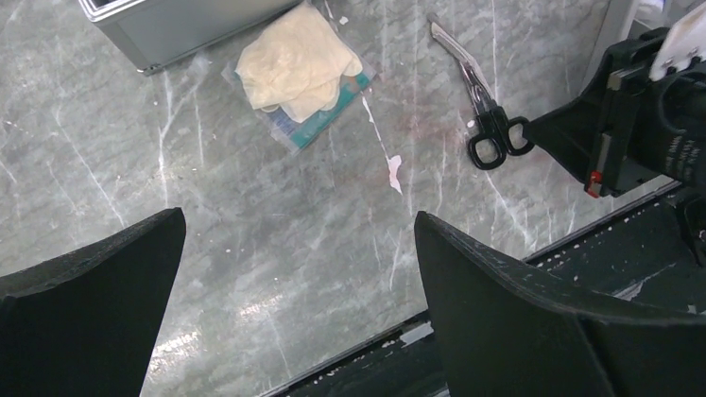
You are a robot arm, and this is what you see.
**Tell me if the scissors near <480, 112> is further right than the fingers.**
yes

